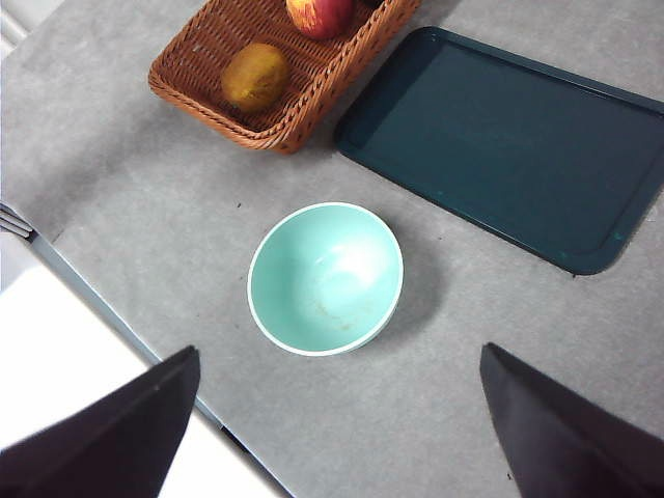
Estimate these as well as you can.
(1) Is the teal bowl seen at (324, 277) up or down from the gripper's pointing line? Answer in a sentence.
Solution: For pointing at the teal bowl seen at (324, 277), the required vertical shift in the gripper's frame is down.
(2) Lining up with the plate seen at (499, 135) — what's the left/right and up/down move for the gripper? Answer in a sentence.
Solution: The sideways and vertical offset from the gripper's axis to the plate is 139 millimeters to the right and 15 millimeters up.
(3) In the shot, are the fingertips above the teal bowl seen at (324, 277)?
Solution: No.
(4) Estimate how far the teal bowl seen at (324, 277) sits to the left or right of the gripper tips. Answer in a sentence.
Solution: Seen from the wrist camera, the teal bowl is offset from the fingertips by 14 millimeters to the left.
